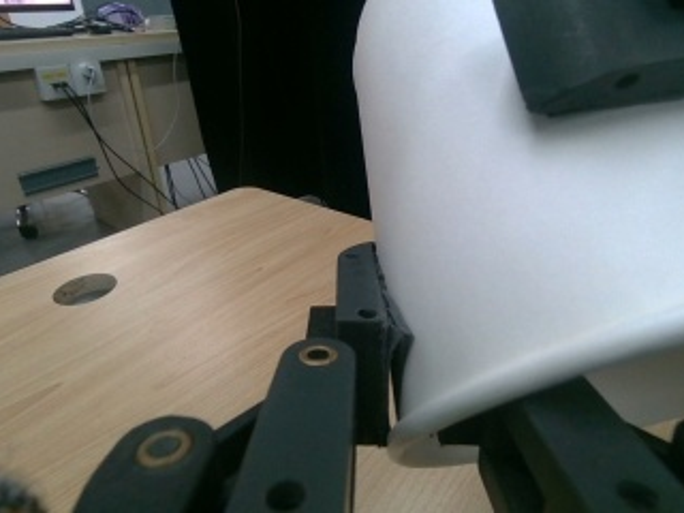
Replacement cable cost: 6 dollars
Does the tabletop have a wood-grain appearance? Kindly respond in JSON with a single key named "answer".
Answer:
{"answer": "yes"}
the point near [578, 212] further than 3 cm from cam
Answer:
Yes
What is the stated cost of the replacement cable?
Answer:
6 dollars
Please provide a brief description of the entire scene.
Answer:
A black robotic gripper is positioned around a smooth white object above a light wood-grain table. Behind the table are a dark black surface and a desk area with wall-type sockets and hanging cables.
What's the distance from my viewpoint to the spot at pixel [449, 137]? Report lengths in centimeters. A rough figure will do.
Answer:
8
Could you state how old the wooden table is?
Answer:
The photo does not show its age.
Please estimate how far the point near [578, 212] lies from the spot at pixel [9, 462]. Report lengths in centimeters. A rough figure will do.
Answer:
30
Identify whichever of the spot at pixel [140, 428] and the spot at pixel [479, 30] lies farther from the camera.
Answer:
spot at pixel [479, 30]
